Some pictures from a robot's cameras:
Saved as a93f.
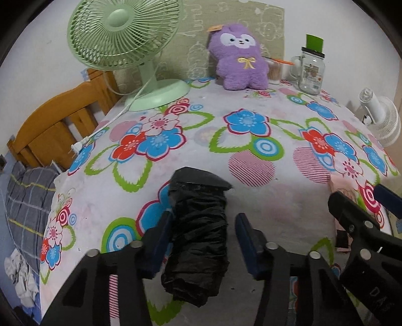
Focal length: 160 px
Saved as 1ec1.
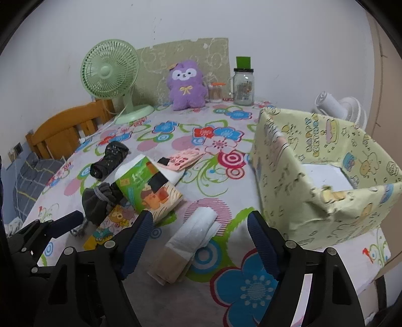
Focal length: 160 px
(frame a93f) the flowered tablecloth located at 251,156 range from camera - 17.9 cm
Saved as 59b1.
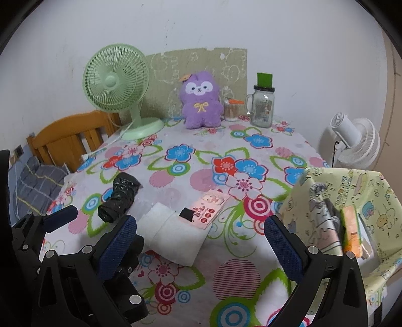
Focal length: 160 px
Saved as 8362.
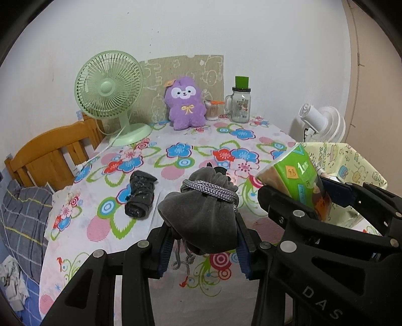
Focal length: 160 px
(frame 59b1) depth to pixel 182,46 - 43.1 cm
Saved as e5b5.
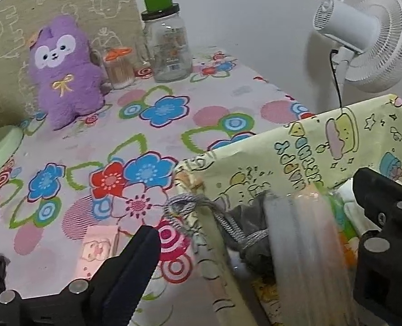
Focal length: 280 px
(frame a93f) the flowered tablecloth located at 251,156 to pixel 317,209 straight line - 10.0 cm
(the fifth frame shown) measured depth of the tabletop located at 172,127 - 39.8 cm
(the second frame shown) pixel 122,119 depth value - 49.9 cm
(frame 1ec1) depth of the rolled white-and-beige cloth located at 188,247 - 13.7 cm
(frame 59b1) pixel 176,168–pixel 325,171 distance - 27.3 cm
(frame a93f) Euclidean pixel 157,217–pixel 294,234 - 13.0 cm
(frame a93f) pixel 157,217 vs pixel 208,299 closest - pixel 208,299
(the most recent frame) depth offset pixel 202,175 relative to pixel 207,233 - 3.3 cm
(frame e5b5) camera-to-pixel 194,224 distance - 14.3 cm
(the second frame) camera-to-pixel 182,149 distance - 30.2 cm
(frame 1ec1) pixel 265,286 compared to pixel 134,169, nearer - pixel 265,286
